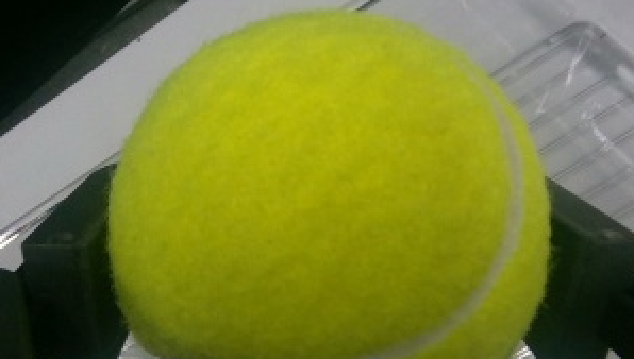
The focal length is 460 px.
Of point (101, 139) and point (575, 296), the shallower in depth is point (575, 296).
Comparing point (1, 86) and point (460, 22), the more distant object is point (1, 86).
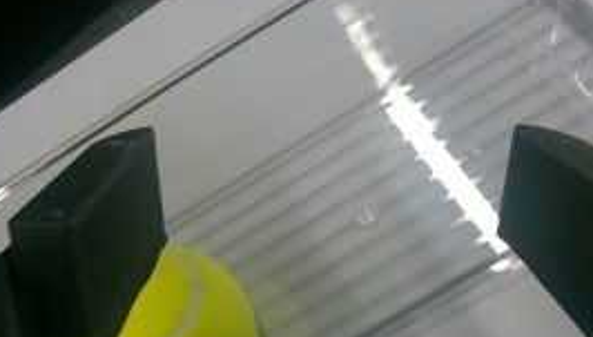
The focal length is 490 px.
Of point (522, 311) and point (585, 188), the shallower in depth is point (585, 188).
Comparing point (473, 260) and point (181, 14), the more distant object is point (181, 14).
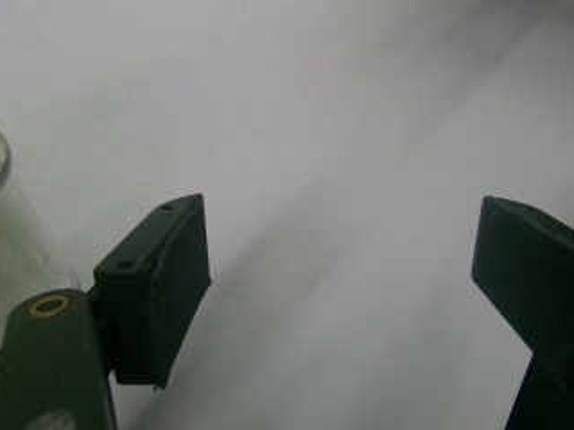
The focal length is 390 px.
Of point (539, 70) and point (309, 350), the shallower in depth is point (309, 350).
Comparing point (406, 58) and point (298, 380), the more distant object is point (406, 58).
